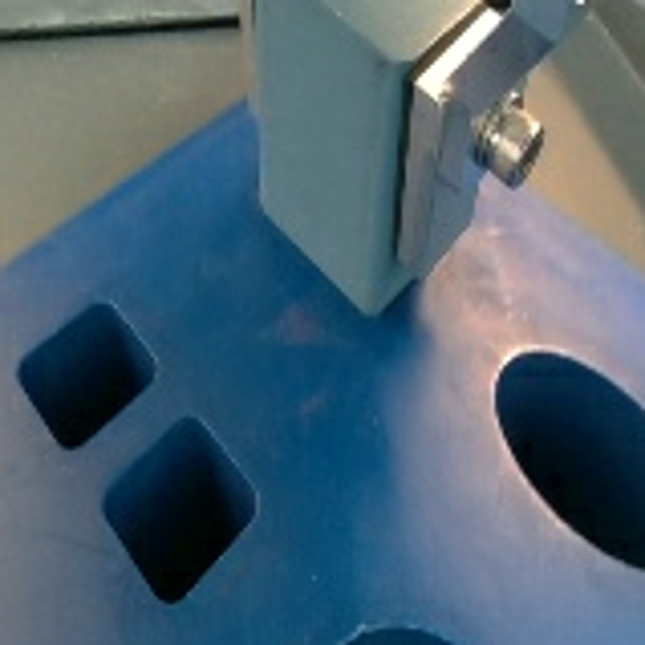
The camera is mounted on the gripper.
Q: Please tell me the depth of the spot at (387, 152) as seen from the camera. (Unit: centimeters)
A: Roughly 11.9 centimeters.
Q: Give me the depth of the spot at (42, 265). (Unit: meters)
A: Roughly 0.152 meters.
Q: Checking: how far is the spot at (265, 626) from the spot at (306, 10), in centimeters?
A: Roughly 8.4 centimeters.
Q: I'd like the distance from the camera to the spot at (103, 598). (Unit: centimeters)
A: Roughly 11.5 centimeters.
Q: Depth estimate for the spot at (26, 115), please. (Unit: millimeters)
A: Roughly 253 millimeters.
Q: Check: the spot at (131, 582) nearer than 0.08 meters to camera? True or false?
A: False.
